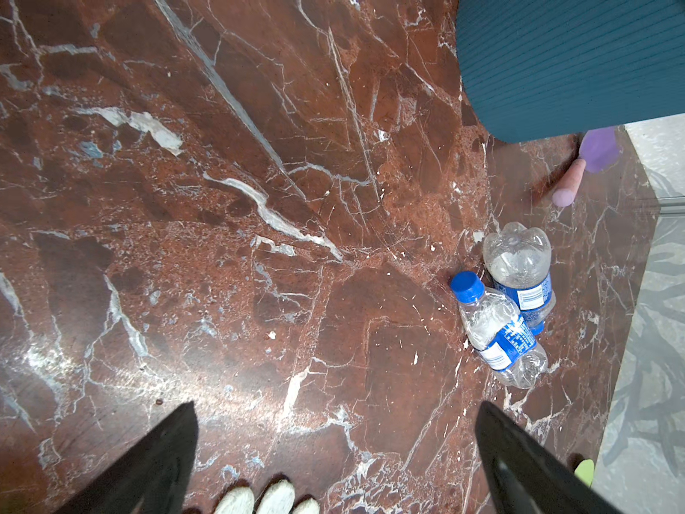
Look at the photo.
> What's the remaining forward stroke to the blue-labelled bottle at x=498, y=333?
7.6 in
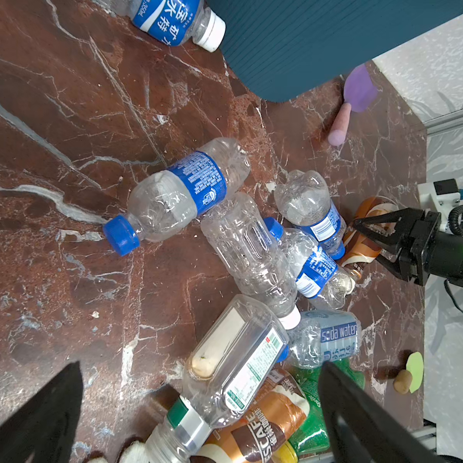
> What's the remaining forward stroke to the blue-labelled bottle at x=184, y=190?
6.2 in
